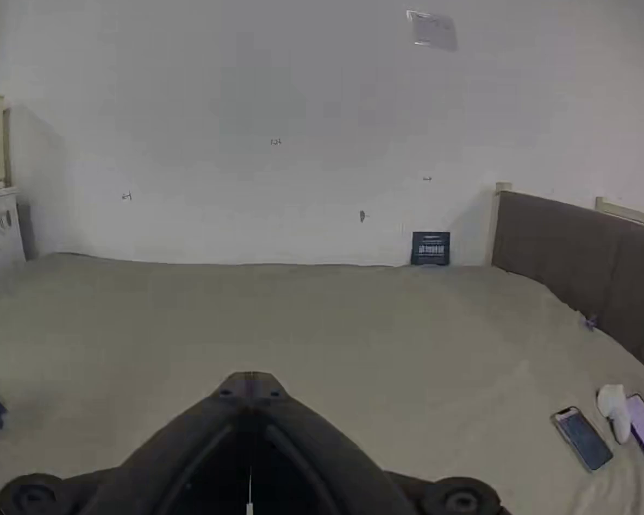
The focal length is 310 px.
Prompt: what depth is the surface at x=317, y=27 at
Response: 98.8 centimeters.

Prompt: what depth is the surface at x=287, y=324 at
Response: 71.6 centimeters.

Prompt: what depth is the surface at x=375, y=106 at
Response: 110.2 centimeters.

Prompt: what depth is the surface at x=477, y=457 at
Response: 36.3 centimeters.

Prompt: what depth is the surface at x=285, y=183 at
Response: 115.0 centimeters.

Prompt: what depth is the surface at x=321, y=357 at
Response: 60.1 centimeters.

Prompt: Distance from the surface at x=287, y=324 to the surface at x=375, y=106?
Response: 88.3 centimeters.

